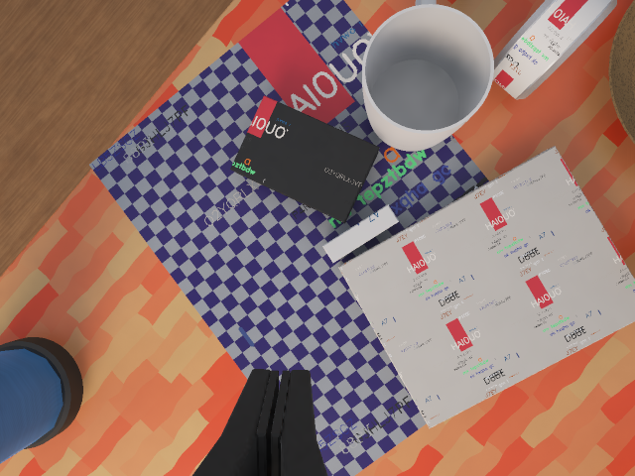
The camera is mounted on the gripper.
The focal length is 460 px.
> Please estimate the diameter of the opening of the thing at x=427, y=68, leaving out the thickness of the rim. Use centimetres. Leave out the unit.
7.8
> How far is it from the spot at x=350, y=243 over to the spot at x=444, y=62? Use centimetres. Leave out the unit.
15.7
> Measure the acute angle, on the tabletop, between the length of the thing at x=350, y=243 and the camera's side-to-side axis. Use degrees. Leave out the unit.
32
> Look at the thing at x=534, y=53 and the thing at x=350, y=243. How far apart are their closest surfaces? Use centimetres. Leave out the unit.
11.8
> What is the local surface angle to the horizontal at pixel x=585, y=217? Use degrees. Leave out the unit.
0
